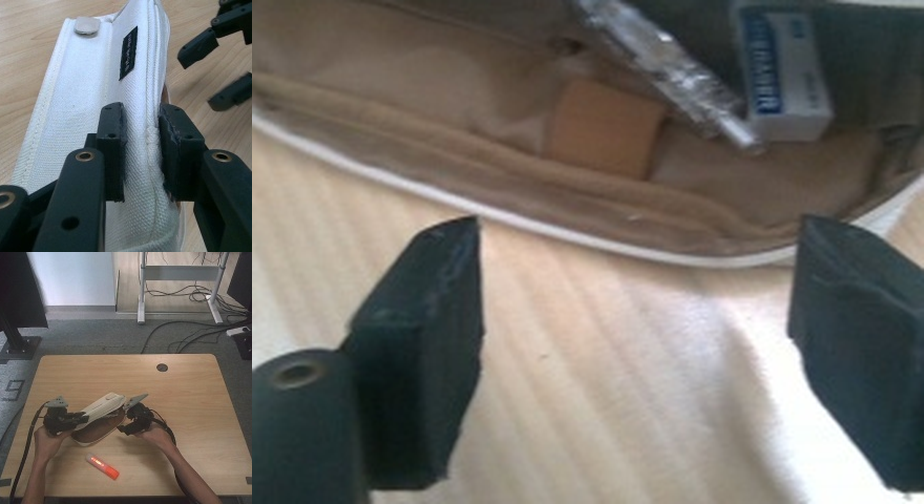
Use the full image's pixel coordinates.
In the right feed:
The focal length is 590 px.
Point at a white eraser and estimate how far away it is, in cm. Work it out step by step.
Position in the image: (781, 69)
Opposite edges: (743, 67), (815, 55)
Size in pixels = √((815 − 743)² + (67 − 55)²) = 73 px
True size ≈ 1.8 cm
Depth = focal length × true size / size in pixels = 590 × 1.8 / 73 = 14.5 cm
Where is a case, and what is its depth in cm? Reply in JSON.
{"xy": [372, 58], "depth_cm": 16.3}
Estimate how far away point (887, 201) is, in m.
0.125
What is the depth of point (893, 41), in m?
0.146
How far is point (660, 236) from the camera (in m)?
0.135
